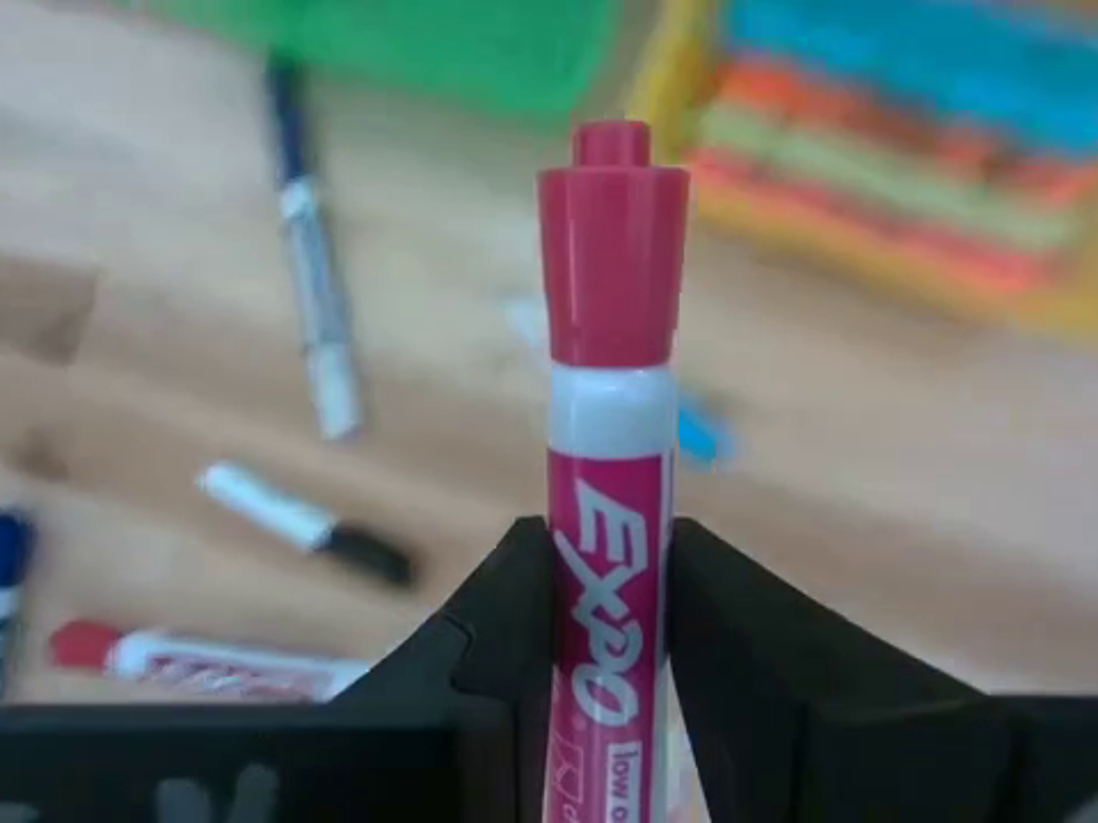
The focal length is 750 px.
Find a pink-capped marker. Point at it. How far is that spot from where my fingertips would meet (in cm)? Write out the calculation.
Where the fingertips would meet: pixel (607, 542), depth ≈ 10.9 cm
Pink-capped marker: pixel (611, 202), depth ≈ 8.2 cm
Forward = object depth − fingertip depth = 8.2 − 10.9 = -2.7 cm
Right of the fingertips ≈ -0.2 cm
Down from the fingertips ≈ -4.2 cm
Total distance = √(forward² + right² + down²) = √((-2.7)² + (-0.2)² + (-4.2)²) = 5.0 cm
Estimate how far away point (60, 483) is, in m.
0.281
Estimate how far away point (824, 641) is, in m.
0.068
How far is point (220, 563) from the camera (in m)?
0.273
